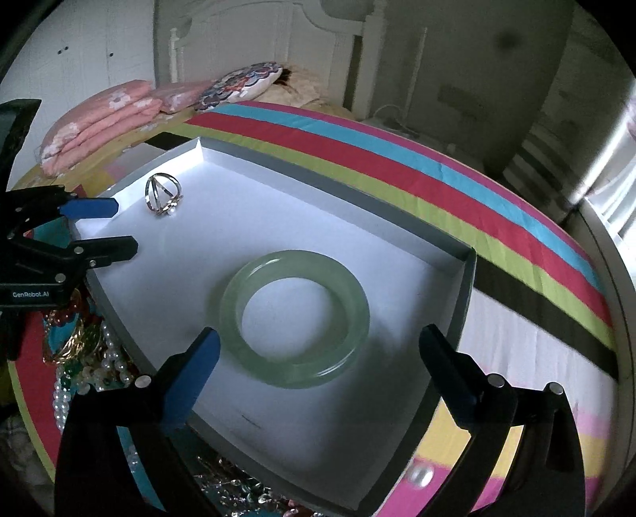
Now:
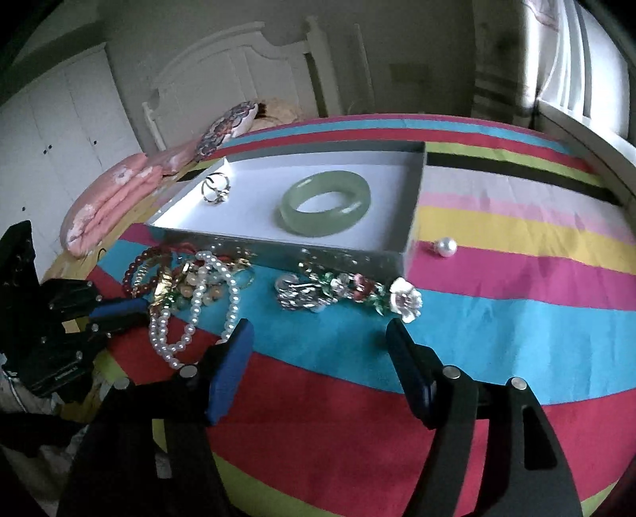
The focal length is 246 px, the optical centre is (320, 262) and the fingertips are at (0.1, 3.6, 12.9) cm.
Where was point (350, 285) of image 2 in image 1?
[280, 504]
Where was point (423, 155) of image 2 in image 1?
[469, 268]
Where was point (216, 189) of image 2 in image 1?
[161, 198]
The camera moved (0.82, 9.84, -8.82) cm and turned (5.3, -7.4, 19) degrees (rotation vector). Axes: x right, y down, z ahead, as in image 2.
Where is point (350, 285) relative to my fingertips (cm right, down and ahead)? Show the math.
In image 1: (280, 504)
Lens distortion: too large to triangulate
Estimated depth ≈ 14.3 cm
Right of the camera = (x − centre x) × depth / focal length = (350 − 320) × 14.3 / 246 = 1.7 cm
Down from the camera = (y − centre y) × depth / focal length = (285 − 262) × 14.3 / 246 = 1.3 cm
Offset = (right, down, depth) − fingertips = (1.7, 1.3, 14.3) − (0.1, 3.6, 12.9) = (1.6, -2.3, 1.4) cm
If I closed now, would that point be between the fingertips? no
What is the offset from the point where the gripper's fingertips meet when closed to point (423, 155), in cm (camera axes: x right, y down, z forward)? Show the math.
In image 1: (469, 268)
Lens distortion: too large to triangulate
Estimated depth ≈ 23.0 cm
Right of the camera ≈ 11.2 cm
Down from the camera ≈ -11.5 cm
Offset = (right, down, depth) − fingertips = (11.2, -11.5, 23.0) − (0.1, 3.6, 12.9) = (11.1, -15.1, 10.1) cm
If I closed now, would that point be between the fingertips? no
